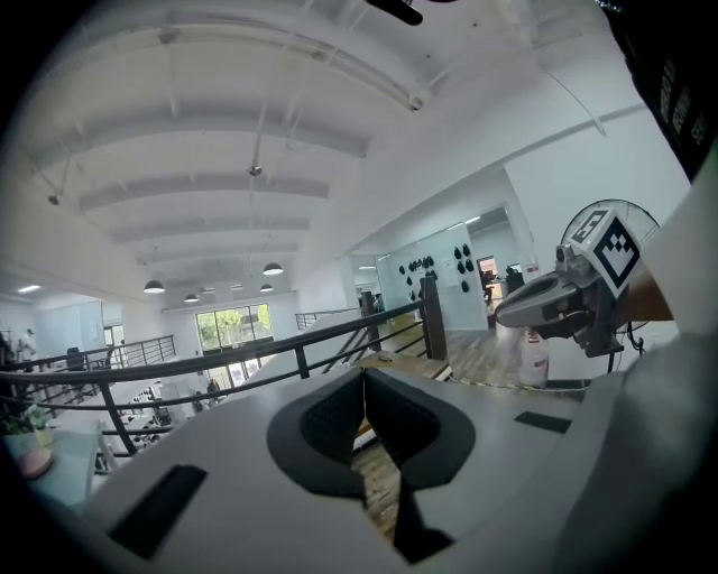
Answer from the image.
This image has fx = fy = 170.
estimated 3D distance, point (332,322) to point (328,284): 1.92 m.
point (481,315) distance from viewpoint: 3.08 m.
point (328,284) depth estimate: 4.56 m.
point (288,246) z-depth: 5.52 m.
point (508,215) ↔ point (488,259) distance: 3.87 m.
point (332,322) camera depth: 2.81 m.
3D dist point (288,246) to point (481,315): 5.93 m.
